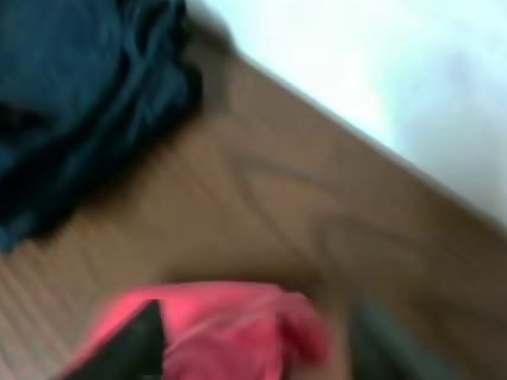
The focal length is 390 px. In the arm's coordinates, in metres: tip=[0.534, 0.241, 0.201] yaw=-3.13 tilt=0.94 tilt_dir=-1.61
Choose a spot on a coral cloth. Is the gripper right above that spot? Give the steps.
Coral cloth: pixel (221, 331)
Where the gripper would land: (233, 375)
Error right in the image ≈ -0.009 m
Error up in the image ≈ 0.026 m
Image right, in the arm's axes = (cos(yaw), sin(yaw)) = (cos(-3.13), sin(-3.13)) = (-1.000, -0.012)
Image up, in the arm's axes = (-sin(yaw), cos(yaw)) = (0.012, -1.000)
Move = error right × image right + error up × image up = -0.009 × (-1.000, -0.012) + 0.026 × (0.012, -1.000) = (0.009, -0.026) m
New position = tip + move = (0.534, 0.241) + (0.009, -0.026) = (0.543, 0.215) m
Distance to move = √(0.009² + (-0.026)²) = 0.028 m
Lined up (within 0.02 m)? 0.028 ≥ 0.02, so no
